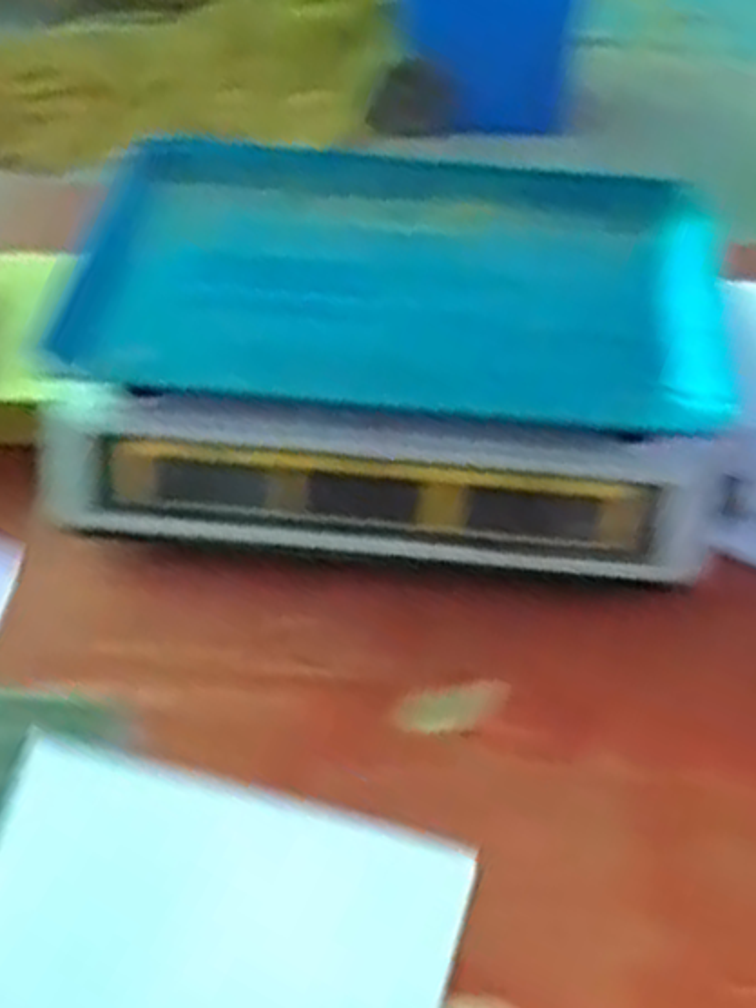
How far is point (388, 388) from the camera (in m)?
0.730
